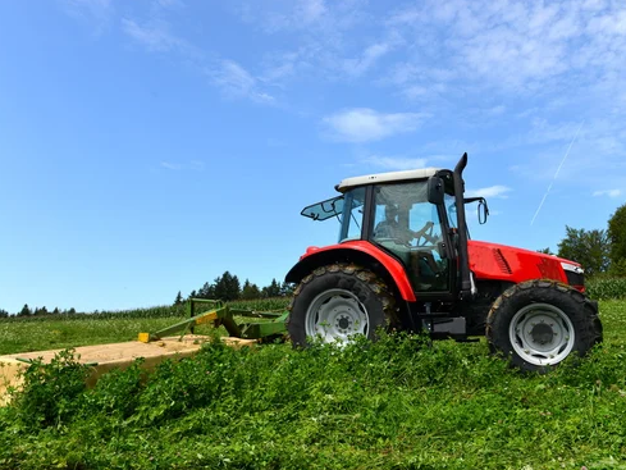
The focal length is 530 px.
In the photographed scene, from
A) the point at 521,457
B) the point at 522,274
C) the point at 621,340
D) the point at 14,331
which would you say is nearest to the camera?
the point at 521,457

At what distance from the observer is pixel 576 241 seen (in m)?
71.5

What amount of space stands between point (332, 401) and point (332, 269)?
6.29 ft

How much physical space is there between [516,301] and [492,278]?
826mm

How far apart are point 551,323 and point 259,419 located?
3279 millimetres

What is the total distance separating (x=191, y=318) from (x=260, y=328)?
38.9 inches

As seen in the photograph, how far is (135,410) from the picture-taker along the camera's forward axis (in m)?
4.73

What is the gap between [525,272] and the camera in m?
6.21

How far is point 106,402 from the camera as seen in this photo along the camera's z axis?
15.5ft

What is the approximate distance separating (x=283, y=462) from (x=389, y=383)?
6.00 feet

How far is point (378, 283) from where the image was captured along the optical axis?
5913 millimetres

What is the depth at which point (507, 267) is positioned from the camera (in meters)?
6.26

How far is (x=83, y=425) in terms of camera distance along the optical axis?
4.43 meters

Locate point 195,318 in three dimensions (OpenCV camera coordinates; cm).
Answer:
(-156, 111, 705)

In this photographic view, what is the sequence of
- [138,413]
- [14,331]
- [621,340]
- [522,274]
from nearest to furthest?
[138,413], [522,274], [621,340], [14,331]

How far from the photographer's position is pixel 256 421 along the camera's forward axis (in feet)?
14.0

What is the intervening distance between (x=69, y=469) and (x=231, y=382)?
4.94 ft

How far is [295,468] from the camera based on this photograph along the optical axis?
3516 mm

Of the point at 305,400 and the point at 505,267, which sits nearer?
the point at 305,400

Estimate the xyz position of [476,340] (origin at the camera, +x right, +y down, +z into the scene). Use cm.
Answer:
(205, 131, 645)

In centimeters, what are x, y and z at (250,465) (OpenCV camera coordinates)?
(-42, 157, 358)

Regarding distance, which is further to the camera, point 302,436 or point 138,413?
point 138,413

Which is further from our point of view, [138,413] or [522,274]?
[522,274]
